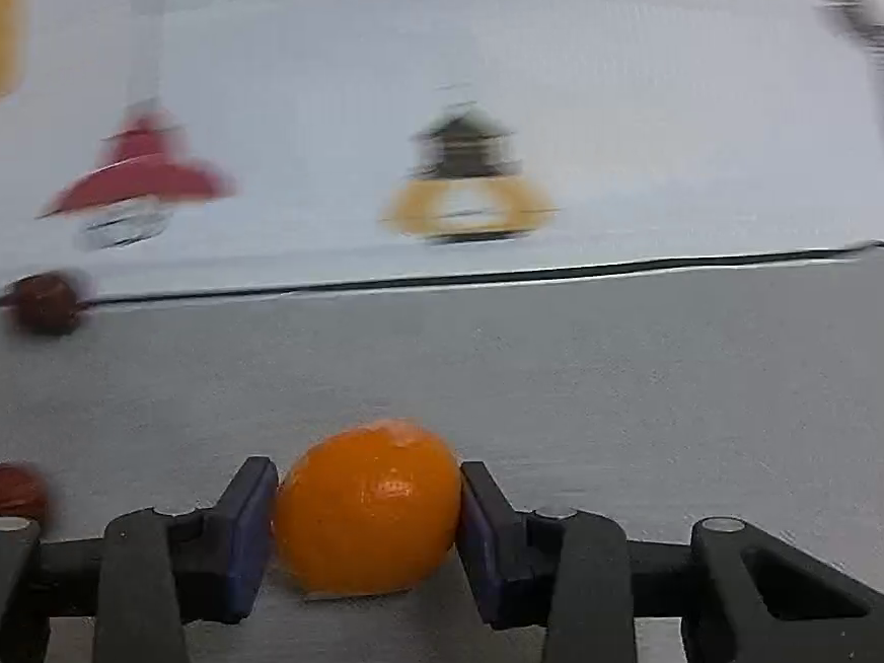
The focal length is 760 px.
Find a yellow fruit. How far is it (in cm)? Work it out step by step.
Position in the image: (365, 511)
Edges: (353, 428), (381, 592)
Size in the image = sqrt((381 - 353)^2 + (592 - 428)^2) = 166 px
Actual size: about 2.9 cm
Depth = focal length * actual size / size in the image = 760 * 2.9 / 166 = 13.3 cm
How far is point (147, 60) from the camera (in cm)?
31.4
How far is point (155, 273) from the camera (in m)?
0.27
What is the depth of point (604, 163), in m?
0.29
